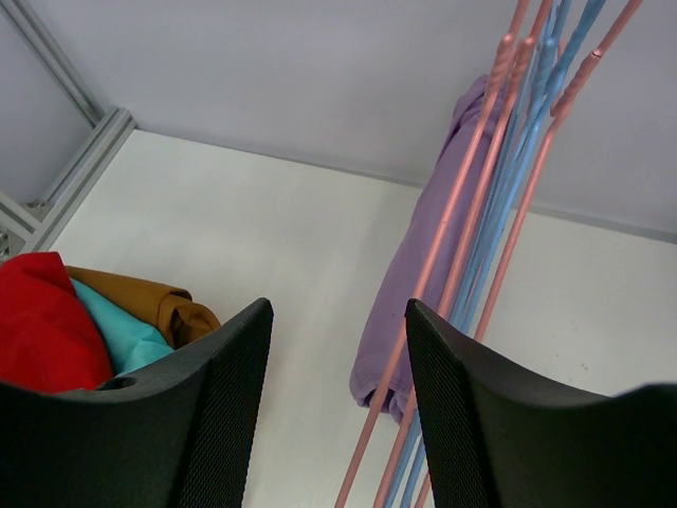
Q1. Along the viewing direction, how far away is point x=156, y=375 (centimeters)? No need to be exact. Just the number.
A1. 8

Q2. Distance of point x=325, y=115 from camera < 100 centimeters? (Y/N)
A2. Y

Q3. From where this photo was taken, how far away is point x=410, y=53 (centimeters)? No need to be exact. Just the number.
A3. 51

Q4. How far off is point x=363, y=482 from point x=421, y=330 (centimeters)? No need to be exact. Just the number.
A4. 43

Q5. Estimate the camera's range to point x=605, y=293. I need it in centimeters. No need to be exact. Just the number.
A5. 57

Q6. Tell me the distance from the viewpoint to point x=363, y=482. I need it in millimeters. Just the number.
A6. 479

